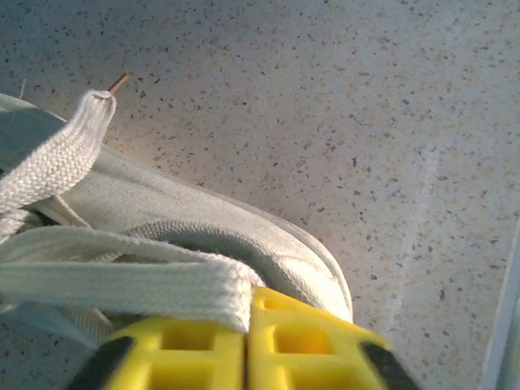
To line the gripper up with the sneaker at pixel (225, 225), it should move 0.8 centimeters left and 0.6 centimeters up.
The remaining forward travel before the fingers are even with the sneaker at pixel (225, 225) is 3.0 centimeters.
